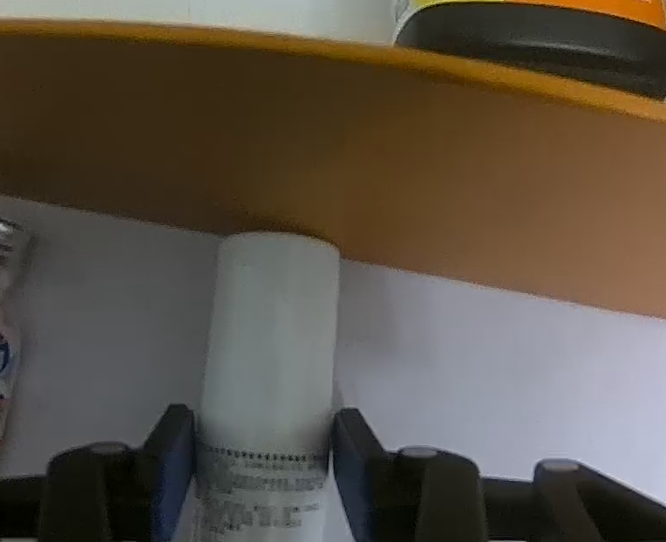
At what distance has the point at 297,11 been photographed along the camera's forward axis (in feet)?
0.683

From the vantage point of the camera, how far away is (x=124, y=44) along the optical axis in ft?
0.254

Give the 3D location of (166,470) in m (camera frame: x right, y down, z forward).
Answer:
(-0.026, 0.033, 0.099)

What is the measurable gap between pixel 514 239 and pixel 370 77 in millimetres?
68

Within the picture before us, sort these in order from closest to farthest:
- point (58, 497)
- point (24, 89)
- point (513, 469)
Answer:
point (58, 497), point (24, 89), point (513, 469)

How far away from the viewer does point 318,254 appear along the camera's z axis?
0.477 ft

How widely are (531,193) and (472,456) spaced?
0.342ft

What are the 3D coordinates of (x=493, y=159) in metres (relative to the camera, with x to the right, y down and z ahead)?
(0.024, -0.016, 0.093)

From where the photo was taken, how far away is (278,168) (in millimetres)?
117

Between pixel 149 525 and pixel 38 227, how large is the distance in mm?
144

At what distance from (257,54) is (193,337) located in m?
0.132

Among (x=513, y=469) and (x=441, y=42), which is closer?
(x=441, y=42)

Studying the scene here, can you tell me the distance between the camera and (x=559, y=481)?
8.6cm

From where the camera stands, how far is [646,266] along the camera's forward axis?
12.8 cm

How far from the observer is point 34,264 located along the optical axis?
0.202 metres

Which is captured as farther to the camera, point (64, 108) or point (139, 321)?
point (139, 321)

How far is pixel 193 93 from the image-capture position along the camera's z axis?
91 mm

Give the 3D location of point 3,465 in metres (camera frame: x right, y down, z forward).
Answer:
(-0.110, 0.067, 0.191)

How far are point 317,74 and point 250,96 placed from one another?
14 millimetres

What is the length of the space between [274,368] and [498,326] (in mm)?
85

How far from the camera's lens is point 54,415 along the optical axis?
7.60 inches

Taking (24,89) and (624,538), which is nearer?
(624,538)

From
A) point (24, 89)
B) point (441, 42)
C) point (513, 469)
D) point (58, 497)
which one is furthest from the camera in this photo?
point (513, 469)
